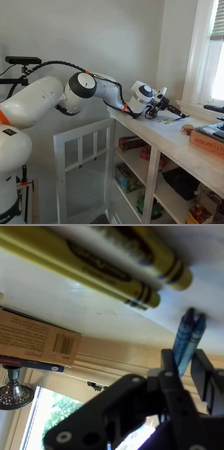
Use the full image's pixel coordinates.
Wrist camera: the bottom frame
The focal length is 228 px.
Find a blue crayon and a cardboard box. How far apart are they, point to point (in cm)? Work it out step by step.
Blue crayon: pixel (191, 345), depth ≈ 14.5 cm
Cardboard box: pixel (20, 333), depth ≈ 27.5 cm
Offset in the image plane ≈ 17.7 cm
Depth offset = 27.5 − 14.5 = 13.0 cm
Straight-line distance = √(offset in the image plane² + depth offset²) = √(17.7² + 13.0²) = 22.0 cm
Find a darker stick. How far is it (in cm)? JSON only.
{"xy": [182, 336], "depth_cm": 13.9}
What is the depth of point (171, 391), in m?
0.10
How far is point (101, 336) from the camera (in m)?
0.34
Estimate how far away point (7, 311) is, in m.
0.26
